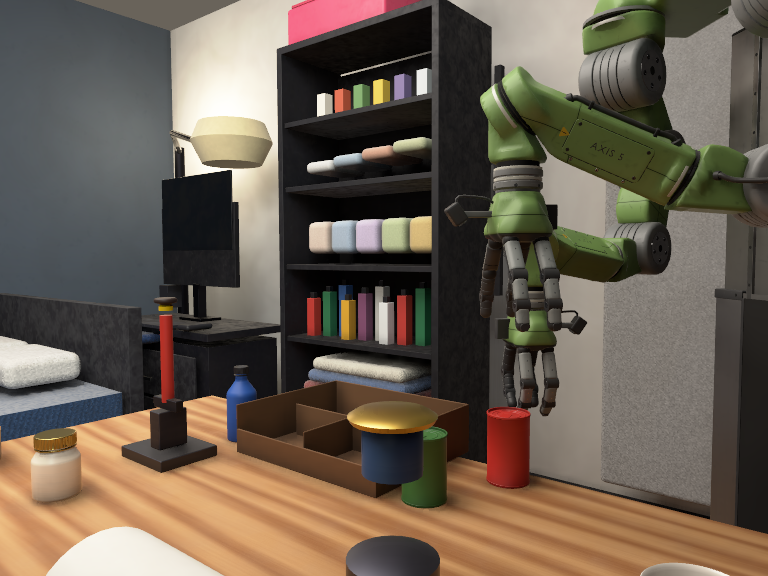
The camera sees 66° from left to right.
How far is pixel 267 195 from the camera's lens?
370.4 cm

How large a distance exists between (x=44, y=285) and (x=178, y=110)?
1.542 metres

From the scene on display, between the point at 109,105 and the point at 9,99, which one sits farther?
the point at 109,105

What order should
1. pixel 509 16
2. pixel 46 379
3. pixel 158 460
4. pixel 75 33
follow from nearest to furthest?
pixel 158 460 < pixel 46 379 < pixel 509 16 < pixel 75 33

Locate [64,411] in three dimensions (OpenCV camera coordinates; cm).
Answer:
(-122.5, 47.3, 225.5)

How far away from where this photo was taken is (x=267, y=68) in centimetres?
364.8

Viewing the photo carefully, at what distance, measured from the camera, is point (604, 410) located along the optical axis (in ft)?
7.231

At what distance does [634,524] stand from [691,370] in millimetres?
1500

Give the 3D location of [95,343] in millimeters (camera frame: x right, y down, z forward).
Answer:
(-1271, 245, 2592)

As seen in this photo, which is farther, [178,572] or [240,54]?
[240,54]

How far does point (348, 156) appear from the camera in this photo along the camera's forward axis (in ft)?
7.946

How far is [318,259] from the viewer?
277.5cm

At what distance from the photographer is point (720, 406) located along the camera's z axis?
3.310 ft

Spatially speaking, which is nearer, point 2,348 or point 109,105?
point 2,348

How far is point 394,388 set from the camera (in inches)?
89.56

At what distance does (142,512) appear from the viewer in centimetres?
74.7

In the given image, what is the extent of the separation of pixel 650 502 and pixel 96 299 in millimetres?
3478

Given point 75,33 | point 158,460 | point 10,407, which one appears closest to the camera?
point 158,460

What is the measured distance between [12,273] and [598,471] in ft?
11.250

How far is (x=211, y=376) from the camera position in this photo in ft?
8.721

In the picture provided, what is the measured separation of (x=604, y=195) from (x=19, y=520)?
88.37 inches

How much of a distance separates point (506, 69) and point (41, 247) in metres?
2.966

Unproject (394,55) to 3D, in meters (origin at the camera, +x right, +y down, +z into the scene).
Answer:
(0.046, -1.018, 2.576)
